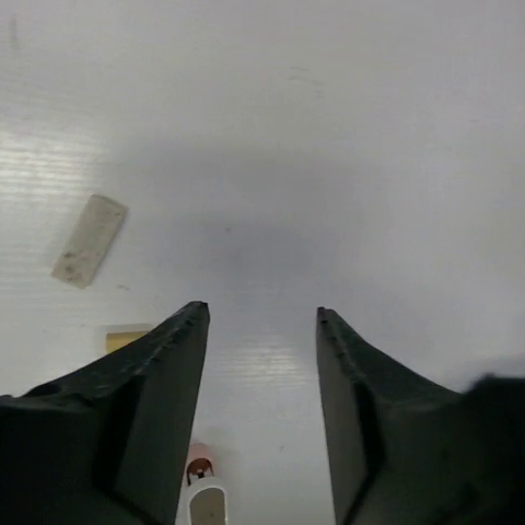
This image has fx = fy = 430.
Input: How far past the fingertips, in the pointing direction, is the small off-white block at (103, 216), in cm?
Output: 10.7 cm
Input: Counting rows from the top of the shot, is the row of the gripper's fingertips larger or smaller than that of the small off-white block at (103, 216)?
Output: larger
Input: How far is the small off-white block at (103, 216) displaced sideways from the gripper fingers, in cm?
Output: left 10.1 cm
